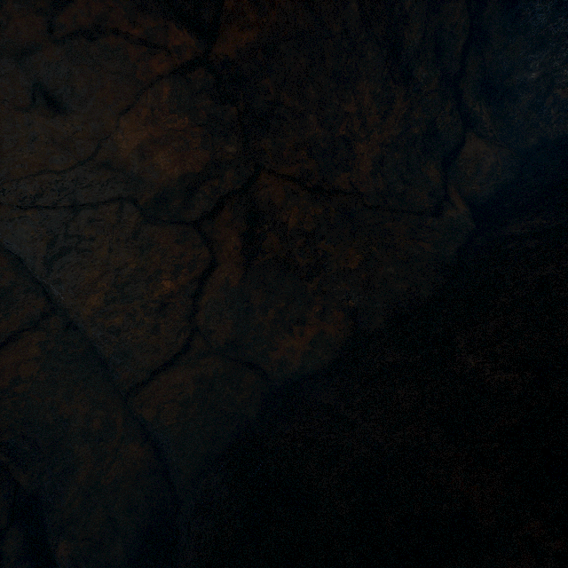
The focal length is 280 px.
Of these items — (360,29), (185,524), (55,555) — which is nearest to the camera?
(185,524)

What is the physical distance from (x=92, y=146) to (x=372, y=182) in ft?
12.4

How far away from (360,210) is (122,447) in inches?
165

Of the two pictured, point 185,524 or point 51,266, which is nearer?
point 185,524

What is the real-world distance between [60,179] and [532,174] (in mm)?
6738

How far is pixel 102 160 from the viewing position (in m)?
3.23

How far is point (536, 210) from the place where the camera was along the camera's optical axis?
3.66m

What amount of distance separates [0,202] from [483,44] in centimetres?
757

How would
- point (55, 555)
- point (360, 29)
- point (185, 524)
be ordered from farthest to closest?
point (360, 29)
point (55, 555)
point (185, 524)

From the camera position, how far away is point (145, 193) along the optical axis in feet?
11.1

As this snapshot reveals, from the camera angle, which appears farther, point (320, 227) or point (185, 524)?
point (320, 227)

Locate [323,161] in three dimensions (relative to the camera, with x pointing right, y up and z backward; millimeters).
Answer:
(590, 1823, -4242)

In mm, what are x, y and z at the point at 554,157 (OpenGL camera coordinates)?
(4397, 2058, -4621)

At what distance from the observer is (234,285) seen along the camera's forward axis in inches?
145

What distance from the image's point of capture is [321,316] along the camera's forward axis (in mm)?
3750

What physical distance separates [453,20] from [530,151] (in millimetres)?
2759

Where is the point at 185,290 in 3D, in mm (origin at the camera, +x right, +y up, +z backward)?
(-1182, -80, -3393)

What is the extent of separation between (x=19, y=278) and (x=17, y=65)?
2.12m

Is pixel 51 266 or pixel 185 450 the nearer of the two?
pixel 185 450

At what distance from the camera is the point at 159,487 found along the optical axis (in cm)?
288

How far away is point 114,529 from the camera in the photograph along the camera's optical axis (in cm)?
269

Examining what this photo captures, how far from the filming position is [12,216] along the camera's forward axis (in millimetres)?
3004

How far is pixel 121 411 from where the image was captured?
10.3ft
